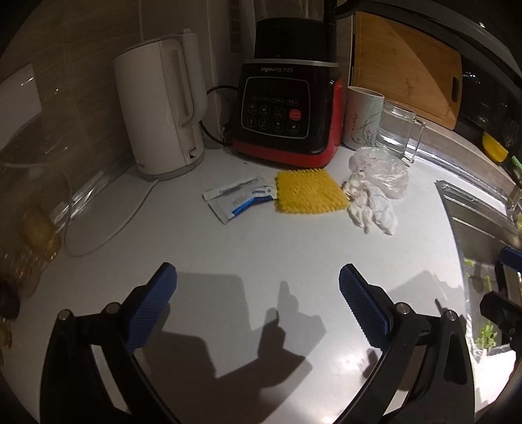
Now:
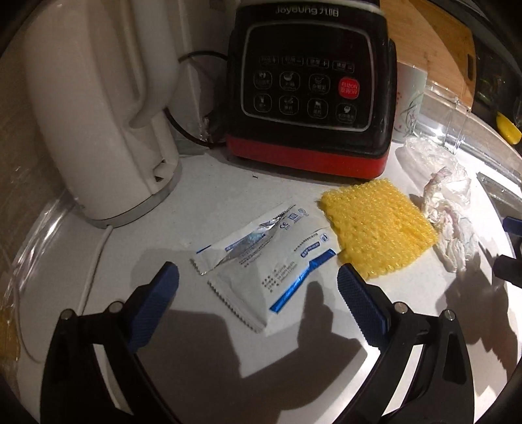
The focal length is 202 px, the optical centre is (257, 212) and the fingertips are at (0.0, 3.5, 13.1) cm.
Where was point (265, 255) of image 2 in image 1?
[237, 193]
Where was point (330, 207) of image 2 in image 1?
[278, 178]
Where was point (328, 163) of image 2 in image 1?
[284, 156]
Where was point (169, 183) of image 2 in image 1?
[197, 160]
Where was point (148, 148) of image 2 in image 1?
[189, 139]
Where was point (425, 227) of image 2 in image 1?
[338, 195]
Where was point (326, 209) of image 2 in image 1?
[276, 180]
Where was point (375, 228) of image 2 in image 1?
[301, 191]
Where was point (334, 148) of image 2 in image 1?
[287, 148]
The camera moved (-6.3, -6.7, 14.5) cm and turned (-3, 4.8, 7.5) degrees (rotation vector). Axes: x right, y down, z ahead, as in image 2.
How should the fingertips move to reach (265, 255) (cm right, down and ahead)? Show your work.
Match in image 1: (237, 193)
Lens distortion: small
Corrected for the turn = (237, 193) rotated by (3, -4.8, -7.5) degrees = (217, 186)
Disparity in y = 186 - 255 = -69 px
Pixels from centre = 186 - 212 = -26 px
Depth = (focal length · move down - pixels from centre · move ahead) / disparity = (202 · (-6.7) - (-26) · 14.5) / (-69) = (-1353.4 - (-377)) / (-69) = -976.4 / (-69) = 14.2 cm
Right of the camera = (x - centre x) · depth / focal length = (265 - 257) · 14.2 / 202 = 0.6 cm
Down from the camera = (y - centre y) · depth / focal length = (255 - 212) · 14.2 / 202 = 3.0 cm
From the fingertips = (right, down, depth) - fingertips = (0.6, 3.0, 14.2) - (0.0, 3.5, 13.1) = (0.6, -0.5, 1.1) cm
Would closing now pinch that exact spot? maybe
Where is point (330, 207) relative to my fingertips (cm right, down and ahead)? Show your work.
Match in image 1: (278, 178)
Lens distortion: small
Corrected for the turn = (278, 178) rotated by (3, -4.8, -7.5) degrees = (256, 166)
Disparity in x = 256 - 330 = -74 px
Pixels from centre = 256 - 257 = -1 px
Depth = (focal length · move right - pixels from centre · move ahead) / disparity = (202 · (-6.3) - (-1) · 14.5) / (-74) = (-1272.6 - (-14.5)) / (-74) = -1258.1 / (-74) = 17.0 cm
Right of the camera ≈ 6.5 cm
Down from the camera ≈ -0.5 cm
From the fingertips = (right, down, depth) - fingertips = (6.5, -0.5, 17.0) - (0.0, 3.5, 13.1) = (6.5, -4.0, 3.9) cm
Would closing now pinch that exact spot? no
